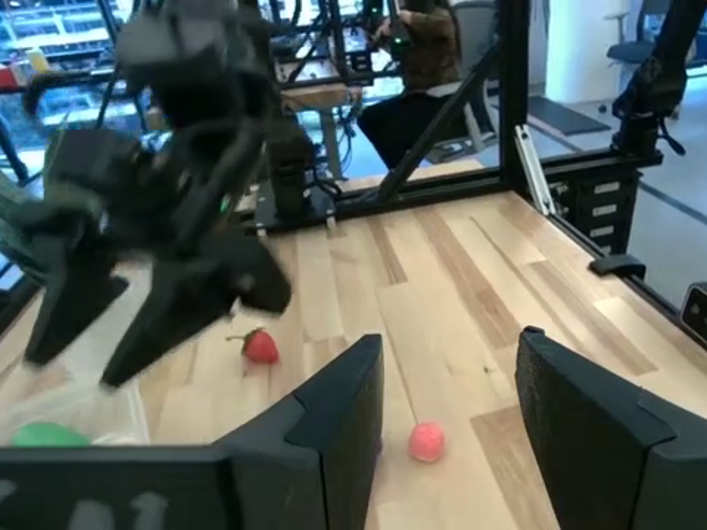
The range from the camera to the spot at (x=613, y=455) is 6.2 cm.
The spot at (x=651, y=315) sits 46.2 cm from the camera.
The straight-line distance between the spot at (x=420, y=25) and the spot at (x=274, y=239) is 167.1 cm.
From where the picture was taken, the spot at (x=220, y=140) is about 32.7 cm away.
